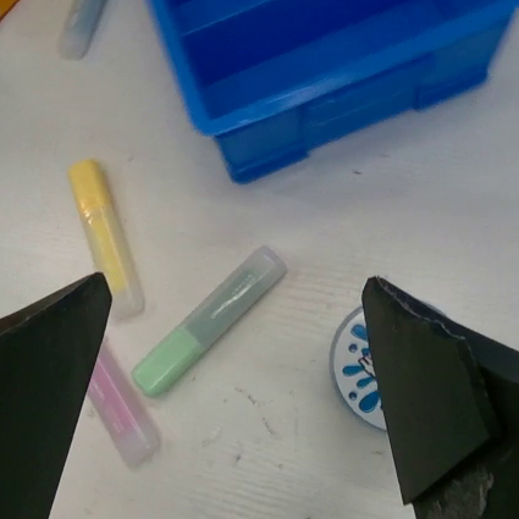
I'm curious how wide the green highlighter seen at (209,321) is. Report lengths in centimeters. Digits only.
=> 2.4
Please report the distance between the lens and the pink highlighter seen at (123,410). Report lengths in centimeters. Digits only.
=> 29.2
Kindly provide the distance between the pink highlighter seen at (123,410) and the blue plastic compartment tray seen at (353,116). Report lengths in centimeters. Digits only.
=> 23.3
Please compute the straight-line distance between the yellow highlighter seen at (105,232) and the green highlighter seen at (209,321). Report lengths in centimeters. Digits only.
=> 9.7
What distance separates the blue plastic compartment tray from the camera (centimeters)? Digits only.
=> 30.6
